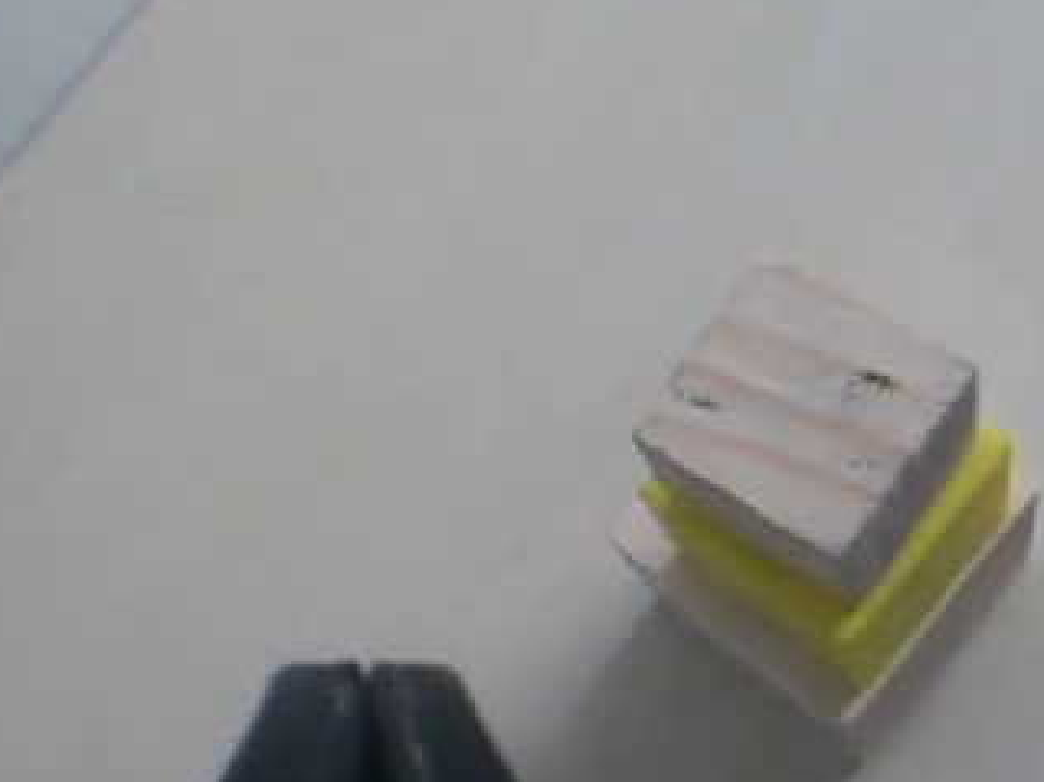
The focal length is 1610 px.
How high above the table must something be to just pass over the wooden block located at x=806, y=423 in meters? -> 0.190
